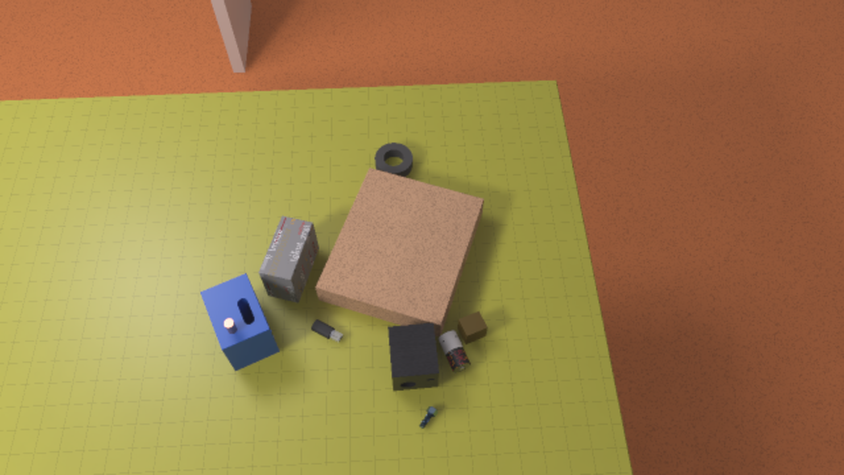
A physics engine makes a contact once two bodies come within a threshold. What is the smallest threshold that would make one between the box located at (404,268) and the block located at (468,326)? roughly 0.019 meters
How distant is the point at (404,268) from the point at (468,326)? roughly 0.121 meters
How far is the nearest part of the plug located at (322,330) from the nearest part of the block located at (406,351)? roughly 0.064 meters
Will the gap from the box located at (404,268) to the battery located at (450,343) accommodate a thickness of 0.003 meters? yes
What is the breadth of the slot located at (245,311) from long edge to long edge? roughly 0.014 meters
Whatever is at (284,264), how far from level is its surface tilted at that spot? roughly 0 deg
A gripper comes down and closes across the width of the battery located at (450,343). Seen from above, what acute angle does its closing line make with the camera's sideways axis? roughly 23 deg
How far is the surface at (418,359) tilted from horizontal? roughly 0 deg
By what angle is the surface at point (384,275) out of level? roughly 0 deg
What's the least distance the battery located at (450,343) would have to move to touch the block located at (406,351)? roughly 0.007 meters
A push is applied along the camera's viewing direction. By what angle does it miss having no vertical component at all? roughly 59 deg
